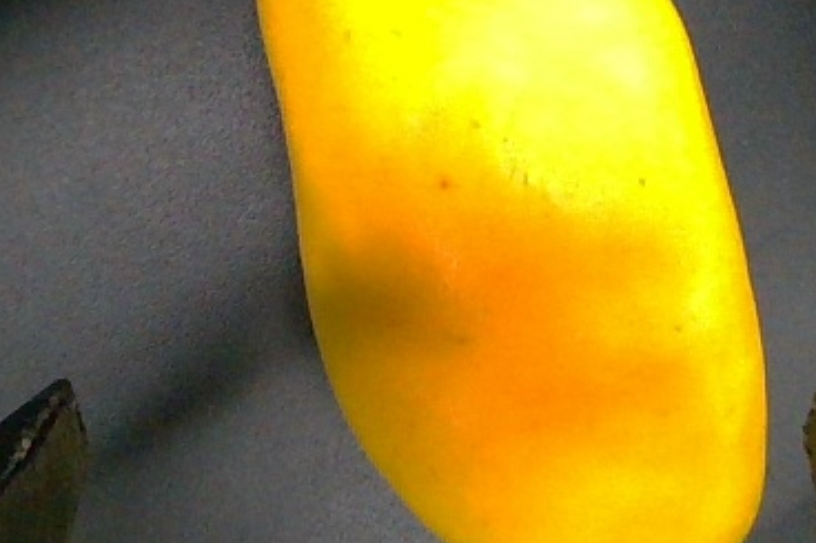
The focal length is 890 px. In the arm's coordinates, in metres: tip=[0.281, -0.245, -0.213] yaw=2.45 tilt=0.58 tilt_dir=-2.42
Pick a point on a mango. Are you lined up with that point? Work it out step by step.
Mango: at (528, 293)
Where the gripper would land: (413, 393)
Error right in the picture ≈ 0.012 m
Error up in the picture ≈ 0.012 m
Picture right, in the arm's axes = (cos(yaw), sin(yaw)) = (cos(2.45), sin(2.45)) = (-0.770, 0.638)
Picture up, in the arm's axes = (-sin(yaw), cos(yaw)) = (-0.638, -0.770)
Move = error right × picture right + error up × picture up = 0.012 × (-0.770, 0.638) + 0.012 × (-0.638, -0.770) = (-0.017, -0.002) m
New position = tip + move = (0.281, -0.245) + (-0.017, -0.002) = (0.264, -0.247) m
Distance to move = √((-0.017)² + (-0.002)²) = 0.017 m
Lined up (within 0.02 m)? 0.017 < 0.02, so yes
